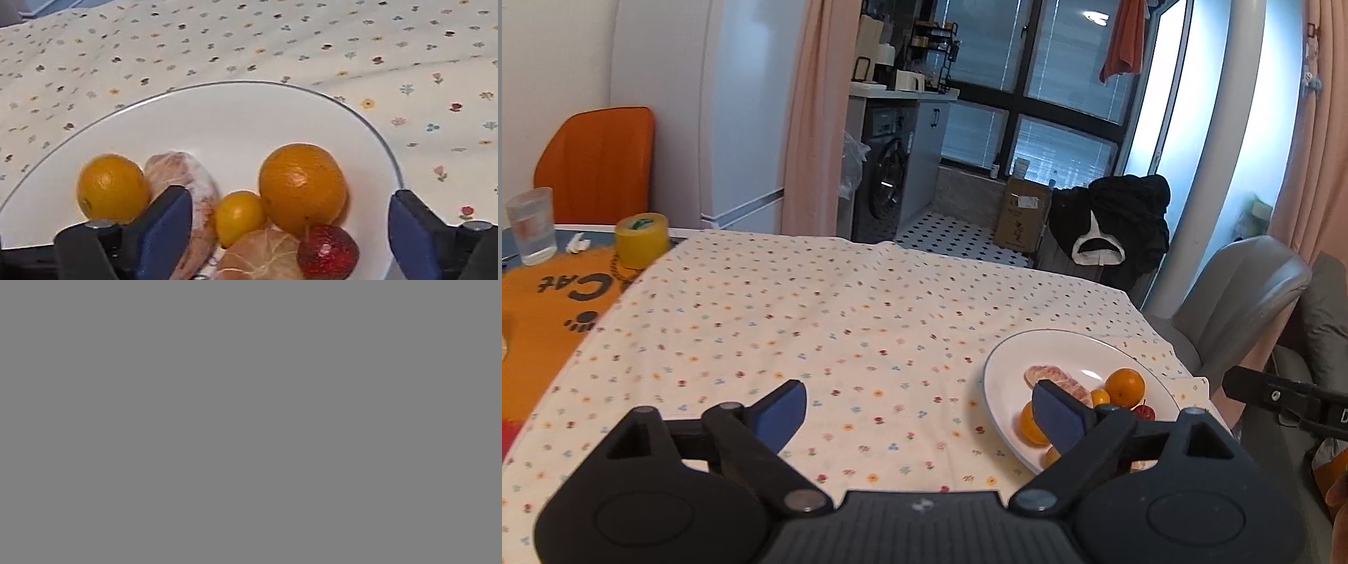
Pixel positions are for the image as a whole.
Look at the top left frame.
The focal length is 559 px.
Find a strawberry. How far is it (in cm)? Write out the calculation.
Location: (328, 251)
Edge pixels: (298, 255), (359, 255)
Size in pixels = 359 - 298 = 61 px
True size ≈ 2.6 cm
Distance = focal length · true size / size in pixels = 559 · 2.6 / 61 = 23.8 cm
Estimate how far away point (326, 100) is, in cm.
28.7
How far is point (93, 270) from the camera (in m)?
0.078
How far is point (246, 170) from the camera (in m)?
0.293
